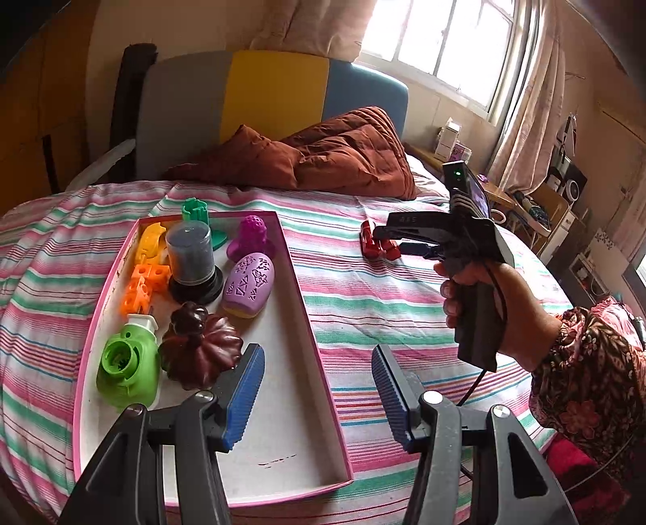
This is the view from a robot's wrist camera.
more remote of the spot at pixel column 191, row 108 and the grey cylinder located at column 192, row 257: the spot at pixel column 191, row 108
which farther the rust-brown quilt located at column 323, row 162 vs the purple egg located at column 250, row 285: the rust-brown quilt
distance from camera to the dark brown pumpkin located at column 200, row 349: 15 centimeters
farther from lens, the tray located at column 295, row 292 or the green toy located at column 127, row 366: the tray
